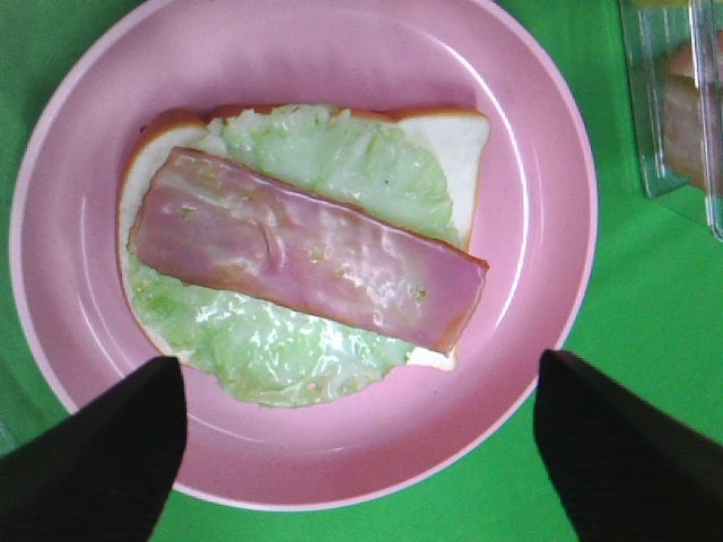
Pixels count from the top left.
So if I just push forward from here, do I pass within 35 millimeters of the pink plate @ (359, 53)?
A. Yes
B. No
B. No
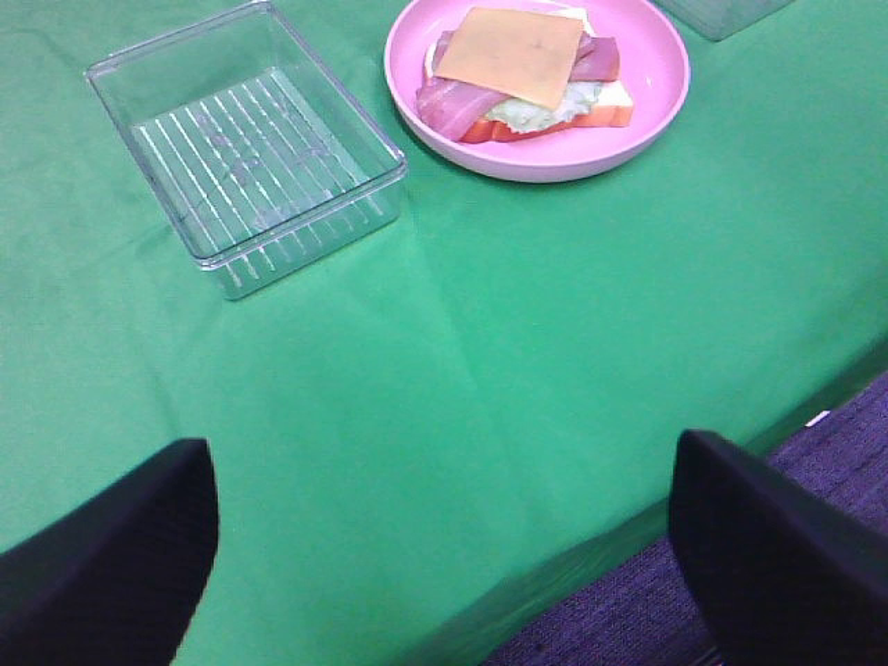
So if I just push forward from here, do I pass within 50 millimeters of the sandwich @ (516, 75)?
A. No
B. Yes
A. No
